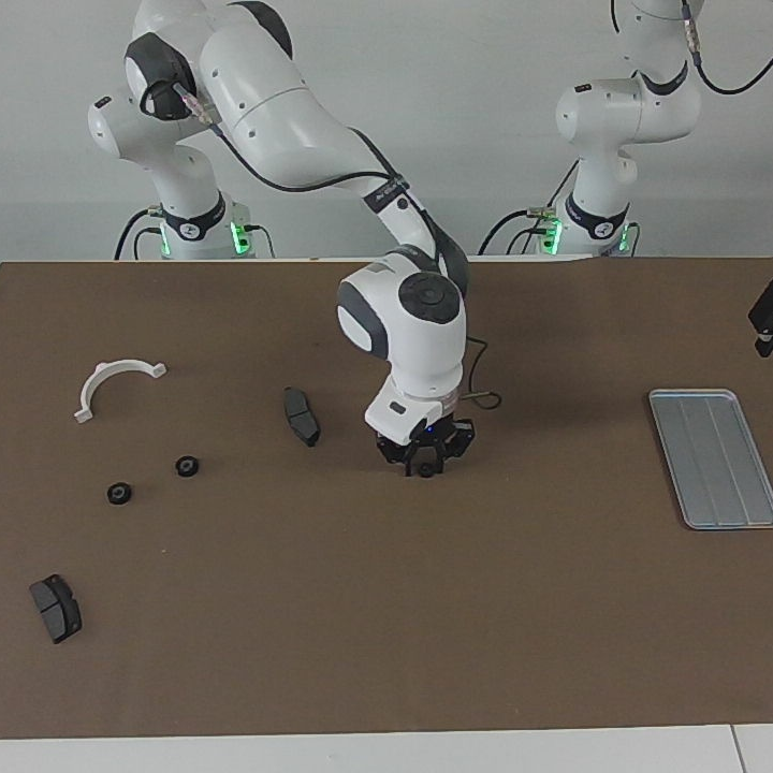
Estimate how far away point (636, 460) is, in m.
0.999
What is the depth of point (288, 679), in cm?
81.1
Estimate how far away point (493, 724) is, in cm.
78.8
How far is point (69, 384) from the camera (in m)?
1.059
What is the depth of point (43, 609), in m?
0.849
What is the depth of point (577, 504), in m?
0.960
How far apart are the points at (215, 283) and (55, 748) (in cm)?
75.4
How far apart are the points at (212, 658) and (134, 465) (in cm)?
31.6
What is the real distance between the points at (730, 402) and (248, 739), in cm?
85.6
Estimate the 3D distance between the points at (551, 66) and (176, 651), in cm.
150.4
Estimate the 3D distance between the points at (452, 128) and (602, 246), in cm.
61.1
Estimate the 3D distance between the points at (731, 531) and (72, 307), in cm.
112.8
